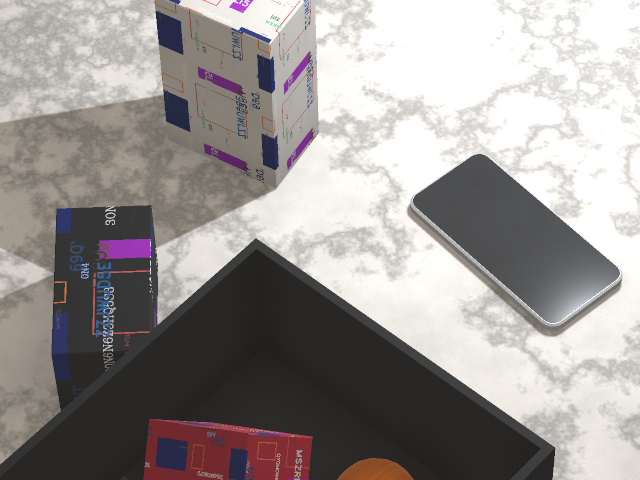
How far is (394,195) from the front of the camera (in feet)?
6.59

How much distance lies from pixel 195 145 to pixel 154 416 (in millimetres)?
268

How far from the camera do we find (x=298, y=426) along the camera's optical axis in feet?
6.17

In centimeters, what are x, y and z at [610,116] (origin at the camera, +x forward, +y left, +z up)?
(205.3, -22.1, 9.4)

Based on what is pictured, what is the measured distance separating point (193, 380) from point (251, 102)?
0.717ft

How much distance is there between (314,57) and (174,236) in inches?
6.59

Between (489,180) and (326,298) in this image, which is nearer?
(326,298)

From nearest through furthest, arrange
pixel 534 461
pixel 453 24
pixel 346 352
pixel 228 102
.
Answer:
pixel 534 461
pixel 346 352
pixel 228 102
pixel 453 24

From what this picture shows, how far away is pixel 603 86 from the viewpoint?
2.07 m

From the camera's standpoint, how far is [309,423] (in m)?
1.88

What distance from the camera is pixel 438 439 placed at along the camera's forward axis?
5.969ft

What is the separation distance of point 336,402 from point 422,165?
0.742 feet

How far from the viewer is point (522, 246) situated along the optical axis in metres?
1.97

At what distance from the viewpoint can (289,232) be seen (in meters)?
1.99

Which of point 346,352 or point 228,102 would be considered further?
point 228,102

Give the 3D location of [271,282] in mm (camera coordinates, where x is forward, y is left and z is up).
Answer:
(1846, 33, -29)

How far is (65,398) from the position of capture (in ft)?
6.17
